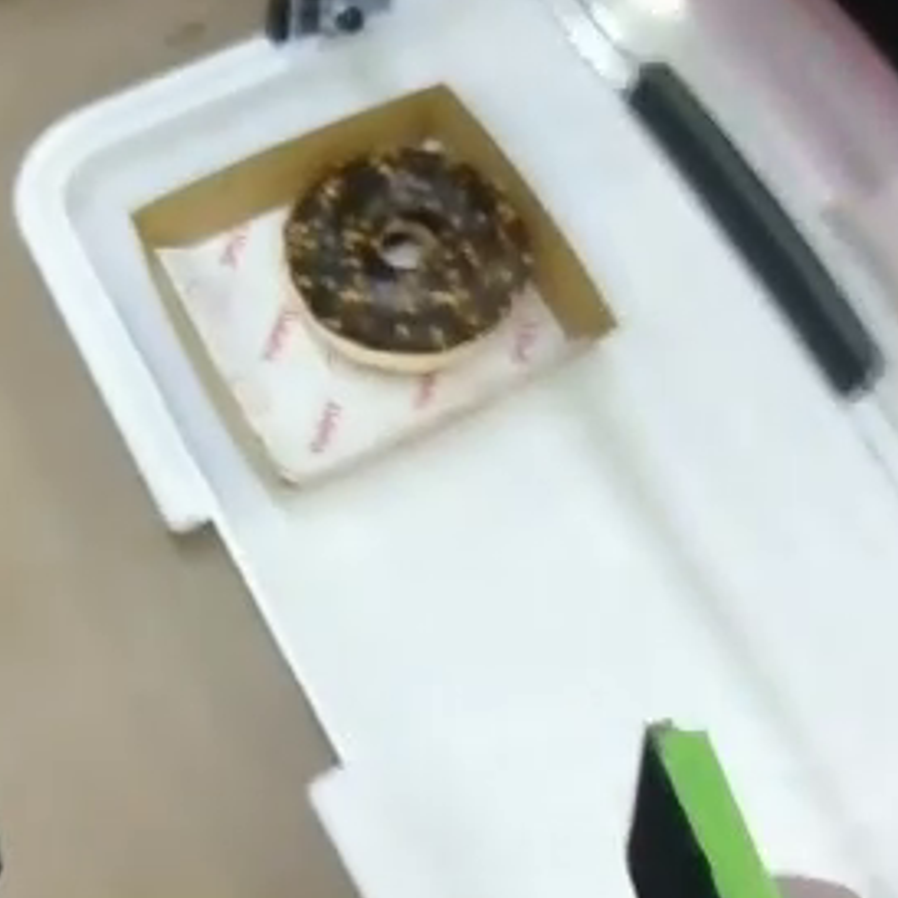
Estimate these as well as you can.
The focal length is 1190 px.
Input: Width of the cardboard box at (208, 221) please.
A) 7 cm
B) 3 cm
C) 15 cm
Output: C)
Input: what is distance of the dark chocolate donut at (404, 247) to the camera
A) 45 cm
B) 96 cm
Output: A)
